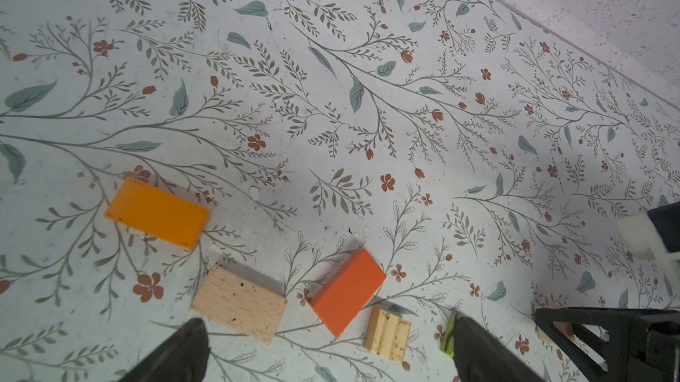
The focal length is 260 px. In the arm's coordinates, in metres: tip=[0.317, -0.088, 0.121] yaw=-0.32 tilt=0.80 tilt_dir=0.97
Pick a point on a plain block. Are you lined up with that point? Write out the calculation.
Plain block: pixel (240, 303)
Where the gripper would land if lowered straight down: (289, 299)
Offset right in the image: about -0.035 m
Offset up in the image: about 0.000 m
Image right, in the arm's axes = (cos(yaw), sin(yaw)) = (cos(-0.32), sin(-0.32)) = (0.949, -0.315)
Image up, in the arm's axes = (-sin(yaw), cos(yaw)) = (0.315, 0.949)
Move = offset right * image right + offset up * image up = -0.035 * (0.949, -0.315) + 0.000 * (0.315, 0.949) = (-0.033, 0.011) m
Target = tip + move = (0.317, -0.088) + (-0.033, 0.011) = (0.284, -0.077) m
Distance to move = sqrt((-0.033)^2 + 0.011^2) = 0.035 m
Lined up (within 0.02 m)? 0.035 >= 0.02, so no
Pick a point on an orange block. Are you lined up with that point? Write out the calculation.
Orange block: pixel (156, 213)
Where the gripper would land if lowered straight down: (289, 299)
Offset right in the image: about -0.095 m
Offset up in the image: about 0.057 m
Image right, in the arm's axes = (cos(yaw), sin(yaw)) = (cos(-0.32), sin(-0.32)) = (0.949, -0.315)
Image up, in the arm's axes = (-sin(yaw), cos(yaw)) = (0.315, 0.949)
Move = offset right * image right + offset up * image up = -0.095 * (0.949, -0.315) + 0.057 * (0.315, 0.949) = (-0.072, 0.084) m
Target = tip + move = (0.317, -0.088) + (-0.072, 0.084) = (0.245, -0.004) m
Distance to move = sqrt((-0.072)^2 + 0.084^2) = 0.111 m
Lined up (within 0.02 m)? 0.111 >= 0.02, so no
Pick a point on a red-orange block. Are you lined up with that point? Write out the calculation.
Red-orange block: pixel (348, 292)
Where the gripper would land if lowered straight down: (289, 299)
Offset right in the image: about 0.044 m
Offset up in the image: about 0.005 m
Image right, in the arm's axes = (cos(yaw), sin(yaw)) = (cos(-0.32), sin(-0.32)) = (0.949, -0.315)
Image up, in the arm's axes = (-sin(yaw), cos(yaw)) = (0.315, 0.949)
Move = offset right * image right + offset up * image up = 0.044 * (0.949, -0.315) + 0.005 * (0.315, 0.949) = (0.043, -0.009) m
Target = tip + move = (0.317, -0.088) + (0.043, -0.009) = (0.360, -0.097) m
Distance to move = sqrt(0.043^2 + (-0.009)^2) = 0.044 m
Lined up (within 0.02 m)? 0.044 >= 0.02, so no
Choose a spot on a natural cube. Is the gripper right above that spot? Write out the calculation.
Natural cube: pixel (386, 334)
Where the gripper would land if lowered straight down: (289, 299)
Offset right in the image: about 0.076 m
Offset up in the image: about -0.025 m
Image right, in the arm's axes = (cos(yaw), sin(yaw)) = (cos(-0.32), sin(-0.32)) = (0.949, -0.315)
Image up, in the arm's axes = (-sin(yaw), cos(yaw)) = (0.315, 0.949)
Move = offset right * image right + offset up * image up = 0.076 * (0.949, -0.315) + (-0.025) * (0.315, 0.949) = (0.064, -0.048) m
Target = tip + move = (0.317, -0.088) + (0.064, -0.048) = (0.381, -0.136) m
Distance to move = sqrt(0.064^2 + (-0.048)^2) = 0.080 m
Lined up (within 0.02 m)? 0.080 >= 0.02, so no
